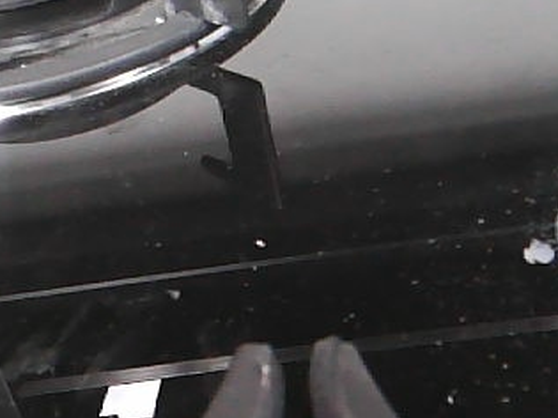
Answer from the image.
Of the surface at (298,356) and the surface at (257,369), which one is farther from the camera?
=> the surface at (298,356)
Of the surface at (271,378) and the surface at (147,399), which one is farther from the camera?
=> the surface at (147,399)
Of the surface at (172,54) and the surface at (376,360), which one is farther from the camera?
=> the surface at (172,54)
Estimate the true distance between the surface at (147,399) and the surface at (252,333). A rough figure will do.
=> 25 mm
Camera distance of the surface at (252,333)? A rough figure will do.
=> 182 mm
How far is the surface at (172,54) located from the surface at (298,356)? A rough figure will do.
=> 133 mm
